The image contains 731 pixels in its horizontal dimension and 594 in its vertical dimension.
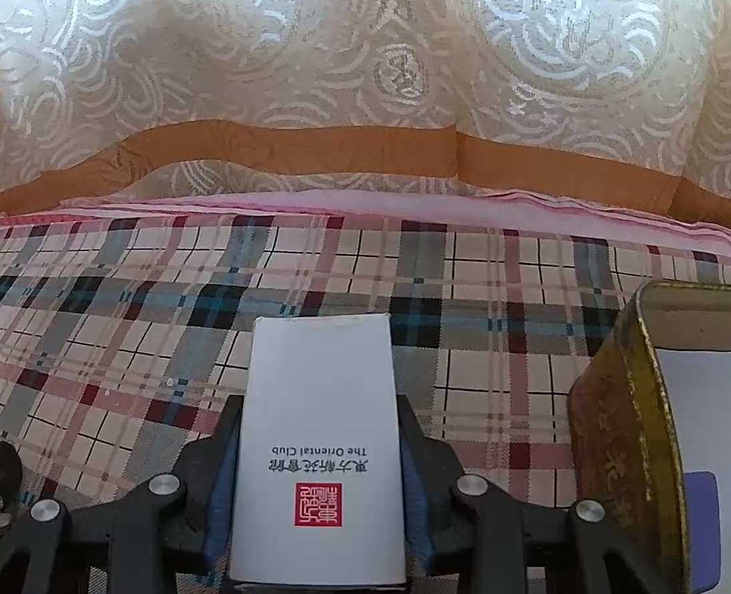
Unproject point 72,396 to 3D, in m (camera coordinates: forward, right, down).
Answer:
(0.138, -0.124, 0.043)

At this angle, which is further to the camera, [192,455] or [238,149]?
[238,149]

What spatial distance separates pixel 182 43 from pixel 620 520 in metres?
0.278

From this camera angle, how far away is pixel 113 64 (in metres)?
0.183

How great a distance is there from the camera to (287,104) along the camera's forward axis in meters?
0.189

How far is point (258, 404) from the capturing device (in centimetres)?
10.1

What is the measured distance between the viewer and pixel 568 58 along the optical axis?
147mm

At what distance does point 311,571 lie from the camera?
0.246 ft

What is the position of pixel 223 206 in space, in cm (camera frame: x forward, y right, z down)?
(21.3, -7.8, -5.1)

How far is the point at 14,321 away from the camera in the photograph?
0.167m

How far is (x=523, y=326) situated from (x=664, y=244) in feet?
0.378

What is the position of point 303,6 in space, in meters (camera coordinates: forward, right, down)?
(0.143, -0.023, -0.126)

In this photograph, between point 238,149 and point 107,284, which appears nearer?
point 107,284

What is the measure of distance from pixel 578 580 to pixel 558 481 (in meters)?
0.069

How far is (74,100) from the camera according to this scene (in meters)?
0.183

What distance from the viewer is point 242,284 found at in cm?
17.8

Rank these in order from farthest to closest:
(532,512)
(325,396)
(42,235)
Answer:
(42,235), (325,396), (532,512)

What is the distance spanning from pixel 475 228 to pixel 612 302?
7.4 centimetres

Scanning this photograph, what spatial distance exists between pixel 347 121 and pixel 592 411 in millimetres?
168

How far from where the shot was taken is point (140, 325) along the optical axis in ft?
0.536

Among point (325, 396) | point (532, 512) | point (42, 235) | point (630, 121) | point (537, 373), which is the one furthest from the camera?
point (42, 235)

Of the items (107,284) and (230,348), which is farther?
(107,284)

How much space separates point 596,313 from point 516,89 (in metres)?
0.109
